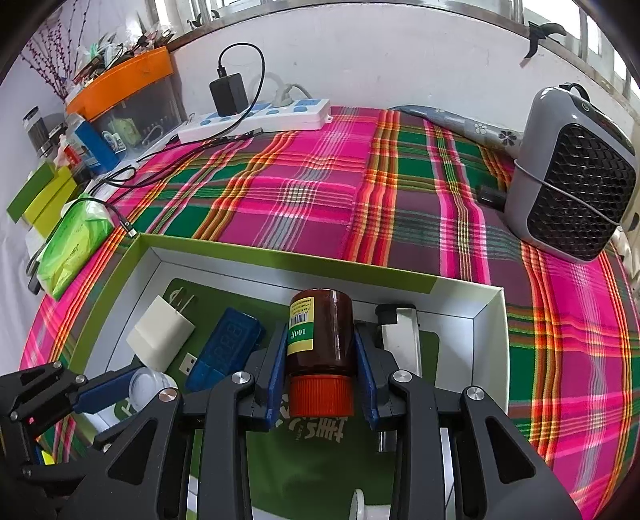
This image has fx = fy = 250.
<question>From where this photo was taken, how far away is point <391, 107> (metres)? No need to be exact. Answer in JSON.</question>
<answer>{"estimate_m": 0.33}</answer>
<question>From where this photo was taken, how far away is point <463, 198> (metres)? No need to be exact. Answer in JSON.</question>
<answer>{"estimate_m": 0.19}</answer>
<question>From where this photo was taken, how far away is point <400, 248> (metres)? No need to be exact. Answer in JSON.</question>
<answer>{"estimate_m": 0.16}</answer>
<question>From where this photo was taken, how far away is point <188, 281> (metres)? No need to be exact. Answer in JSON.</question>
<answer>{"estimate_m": 0.16}</answer>
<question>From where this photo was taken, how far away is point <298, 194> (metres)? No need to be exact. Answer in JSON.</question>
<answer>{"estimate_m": 0.20}</answer>
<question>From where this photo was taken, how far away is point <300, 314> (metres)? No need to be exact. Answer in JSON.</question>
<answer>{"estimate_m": 0.11}</answer>
